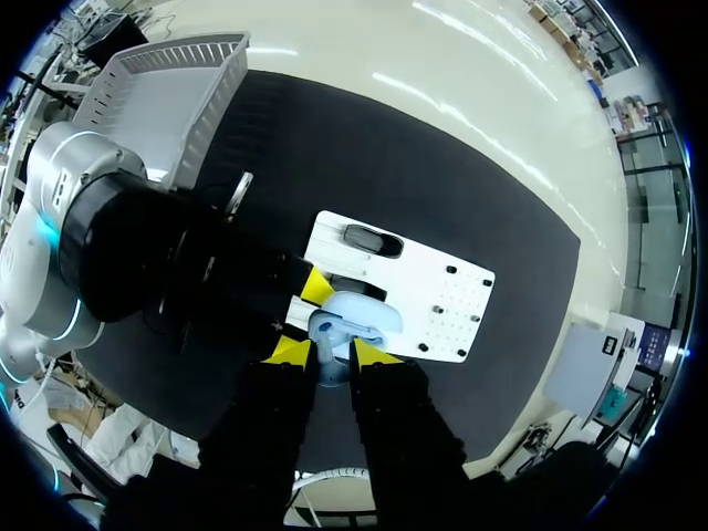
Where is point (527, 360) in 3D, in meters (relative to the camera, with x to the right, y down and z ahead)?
(0.413, 0.226, 0.359)

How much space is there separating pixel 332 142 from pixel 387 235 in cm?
14.1

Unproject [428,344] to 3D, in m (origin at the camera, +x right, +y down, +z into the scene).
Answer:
(0.130, 0.128, 0.313)

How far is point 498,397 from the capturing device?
1.165 ft

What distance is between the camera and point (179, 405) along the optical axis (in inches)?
10.48

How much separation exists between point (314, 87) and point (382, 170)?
160 millimetres

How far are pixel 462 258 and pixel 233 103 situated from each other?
0.404 m

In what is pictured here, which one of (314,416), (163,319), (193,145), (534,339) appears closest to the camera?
(193,145)

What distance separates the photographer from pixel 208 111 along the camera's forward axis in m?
0.208

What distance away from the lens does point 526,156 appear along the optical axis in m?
0.326

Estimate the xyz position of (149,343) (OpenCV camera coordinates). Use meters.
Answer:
(-0.297, 0.133, 0.256)

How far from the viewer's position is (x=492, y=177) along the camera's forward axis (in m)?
0.316

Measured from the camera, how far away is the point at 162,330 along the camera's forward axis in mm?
259

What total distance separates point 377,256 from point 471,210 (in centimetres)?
16.9

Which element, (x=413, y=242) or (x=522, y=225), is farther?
(x=522, y=225)

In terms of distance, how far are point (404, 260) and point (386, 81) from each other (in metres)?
0.277

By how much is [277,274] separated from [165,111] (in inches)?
14.62

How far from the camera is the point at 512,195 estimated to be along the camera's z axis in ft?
1.064

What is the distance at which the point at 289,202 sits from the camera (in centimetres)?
27.6

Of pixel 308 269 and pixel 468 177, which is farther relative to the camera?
pixel 468 177

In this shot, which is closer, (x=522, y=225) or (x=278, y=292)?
(x=278, y=292)

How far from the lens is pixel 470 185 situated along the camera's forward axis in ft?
1.017

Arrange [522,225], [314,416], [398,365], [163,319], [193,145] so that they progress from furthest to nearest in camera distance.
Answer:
1. [522,225]
2. [314,416]
3. [163,319]
4. [193,145]
5. [398,365]
